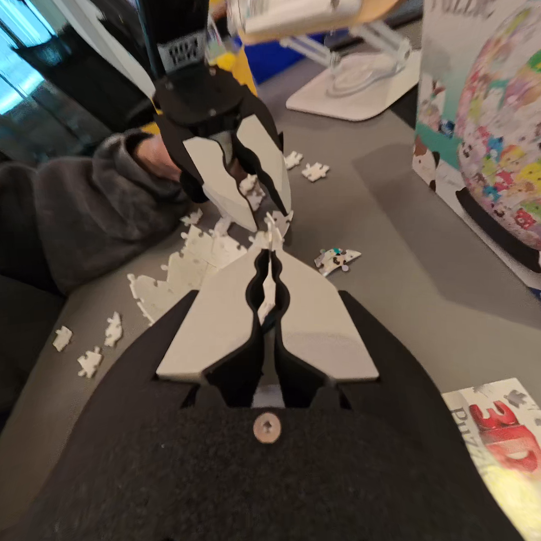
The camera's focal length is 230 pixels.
Along the viewing direction, how far away is the stand near x=351, y=84? Answer in a sentence.
Answer:
Its depth is about 0.376 meters.
What's the range from the camera to the spot at pixel x=446, y=226? Tell me briefly.
Answer:
About 0.196 meters from the camera.
Length of the straight line joining the spot at pixel x=446, y=226 and the stand near x=351, y=84? Tell me briefly.
Answer:
Roughly 0.325 meters in a straight line.
The spot at pixel x=9, y=493 is less than 0.17 meters from camera, true? Yes or no?
Answer:
No
Camera-to-spot at pixel x=33, y=198 range? Tell me briefly.
Answer:
About 0.354 meters.
